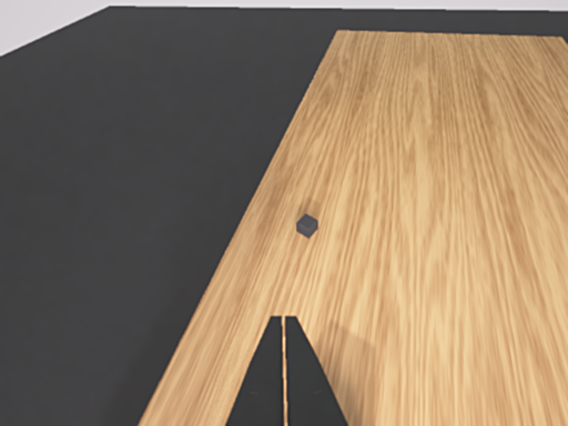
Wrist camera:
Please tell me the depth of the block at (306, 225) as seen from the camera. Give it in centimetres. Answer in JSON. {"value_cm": 32.4}
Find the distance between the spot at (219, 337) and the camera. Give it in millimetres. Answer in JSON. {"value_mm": 269}
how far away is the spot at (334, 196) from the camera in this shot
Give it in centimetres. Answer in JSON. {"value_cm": 37.5}
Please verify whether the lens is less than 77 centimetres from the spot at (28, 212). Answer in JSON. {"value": false}
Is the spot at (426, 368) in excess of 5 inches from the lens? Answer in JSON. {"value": true}
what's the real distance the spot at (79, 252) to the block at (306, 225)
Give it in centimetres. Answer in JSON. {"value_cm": 158.7}
